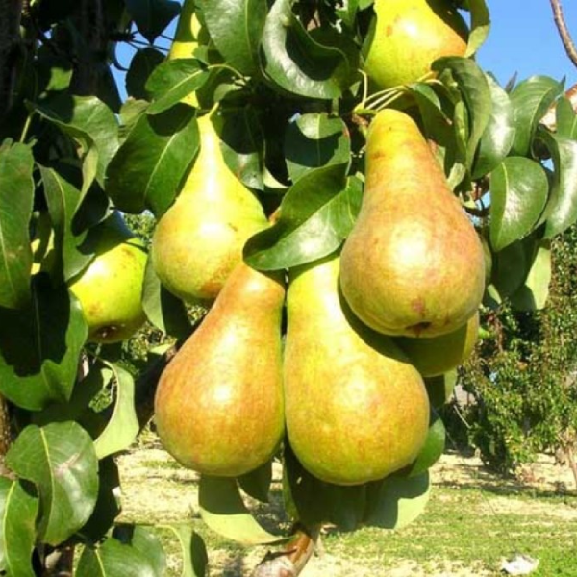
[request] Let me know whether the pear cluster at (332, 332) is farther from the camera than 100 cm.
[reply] No.
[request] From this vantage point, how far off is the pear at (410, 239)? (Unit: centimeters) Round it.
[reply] Roughly 74 cm.
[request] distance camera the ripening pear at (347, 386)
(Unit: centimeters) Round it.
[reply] Roughly 75 cm.
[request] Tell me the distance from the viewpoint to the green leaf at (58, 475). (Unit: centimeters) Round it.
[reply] Roughly 86 cm.
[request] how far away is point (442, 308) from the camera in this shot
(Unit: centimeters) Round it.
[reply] Roughly 73 cm.
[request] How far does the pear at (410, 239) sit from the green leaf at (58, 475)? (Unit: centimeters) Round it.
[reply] Roughly 27 cm.
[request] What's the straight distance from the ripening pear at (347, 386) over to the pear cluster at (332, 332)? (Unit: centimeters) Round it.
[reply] Roughly 4 cm.
